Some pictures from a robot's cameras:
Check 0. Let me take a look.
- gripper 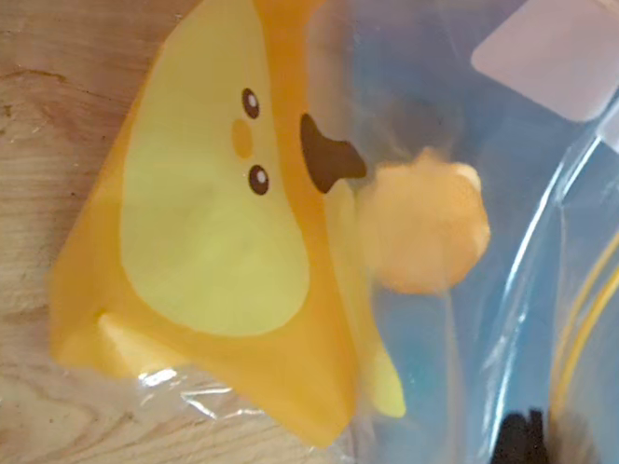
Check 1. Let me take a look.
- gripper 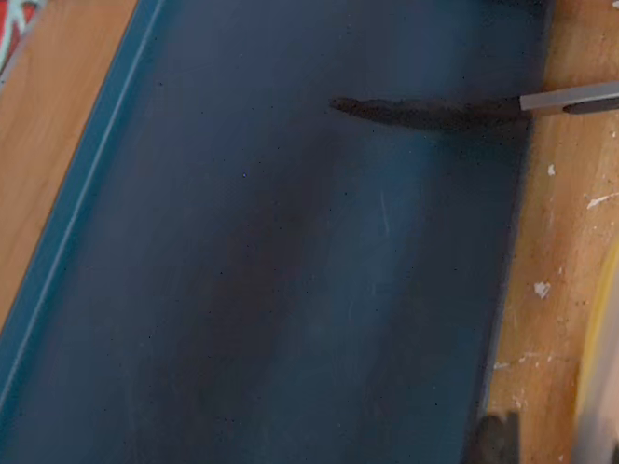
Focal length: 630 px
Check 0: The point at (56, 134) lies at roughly 21.6 cm from the camera.
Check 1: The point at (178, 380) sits 36.4 cm from the camera.
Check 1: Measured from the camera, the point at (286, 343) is 33.2 cm away.
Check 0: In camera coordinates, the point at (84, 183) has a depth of 21.7 cm.
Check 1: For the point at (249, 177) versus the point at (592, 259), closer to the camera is the point at (592, 259).
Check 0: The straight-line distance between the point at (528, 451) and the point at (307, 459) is 14.5 cm.
